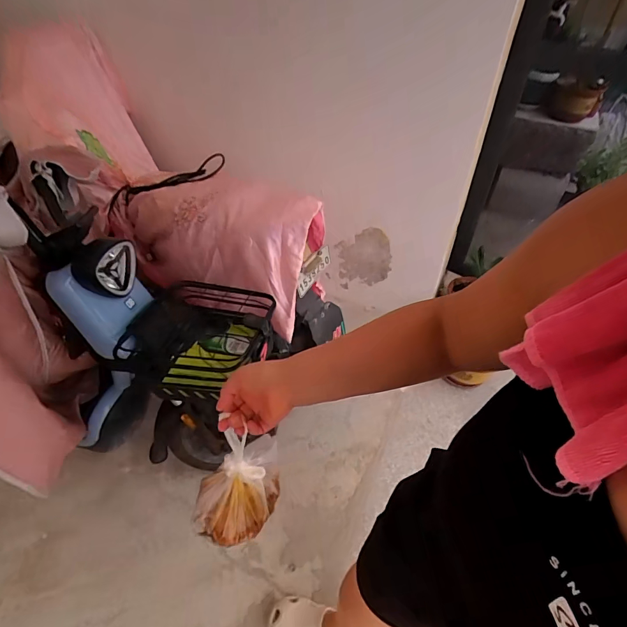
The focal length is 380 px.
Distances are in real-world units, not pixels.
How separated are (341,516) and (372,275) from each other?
3.461 feet

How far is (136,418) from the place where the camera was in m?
1.291

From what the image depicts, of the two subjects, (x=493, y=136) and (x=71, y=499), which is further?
(x=493, y=136)

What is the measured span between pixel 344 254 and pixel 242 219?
717 millimetres

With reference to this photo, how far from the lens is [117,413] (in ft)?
4.040

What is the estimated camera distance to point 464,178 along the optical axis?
1.492 m

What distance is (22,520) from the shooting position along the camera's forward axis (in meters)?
1.222

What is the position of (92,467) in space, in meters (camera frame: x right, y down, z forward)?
(-0.781, 0.545, 1.336)

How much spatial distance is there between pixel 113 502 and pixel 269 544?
581mm

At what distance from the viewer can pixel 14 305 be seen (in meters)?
0.813

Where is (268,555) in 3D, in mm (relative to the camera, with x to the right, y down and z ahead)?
(-138, 746, 1164)

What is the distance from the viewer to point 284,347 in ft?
4.708

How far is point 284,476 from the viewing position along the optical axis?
4.279 feet

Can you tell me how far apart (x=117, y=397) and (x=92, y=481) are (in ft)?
1.225

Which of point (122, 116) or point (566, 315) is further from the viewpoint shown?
point (122, 116)

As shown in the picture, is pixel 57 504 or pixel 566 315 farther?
pixel 57 504

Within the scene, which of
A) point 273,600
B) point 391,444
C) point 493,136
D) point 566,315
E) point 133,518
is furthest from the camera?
point 493,136

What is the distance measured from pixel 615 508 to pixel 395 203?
1264 millimetres

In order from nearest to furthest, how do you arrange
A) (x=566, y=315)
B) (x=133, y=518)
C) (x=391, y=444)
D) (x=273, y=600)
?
(x=566, y=315) → (x=273, y=600) → (x=133, y=518) → (x=391, y=444)

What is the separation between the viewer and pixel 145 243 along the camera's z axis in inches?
53.90

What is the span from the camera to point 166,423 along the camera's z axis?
1113 millimetres

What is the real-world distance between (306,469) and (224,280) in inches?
28.38

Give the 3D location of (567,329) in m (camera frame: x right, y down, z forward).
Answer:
(0.133, 0.008, 0.195)
